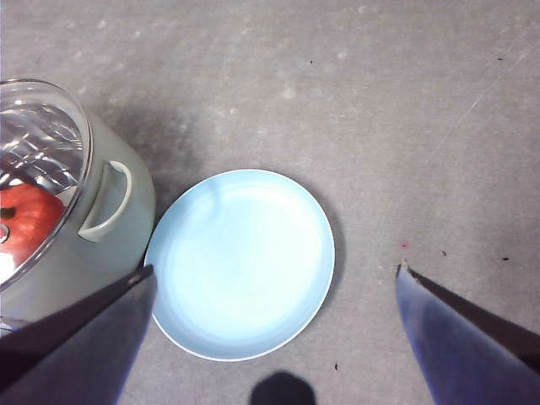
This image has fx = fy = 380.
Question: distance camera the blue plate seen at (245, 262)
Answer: Roughly 0.405m

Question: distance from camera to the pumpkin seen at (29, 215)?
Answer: Roughly 0.359m

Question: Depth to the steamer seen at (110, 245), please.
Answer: Roughly 0.353m

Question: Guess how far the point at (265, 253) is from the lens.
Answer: Roughly 0.405m

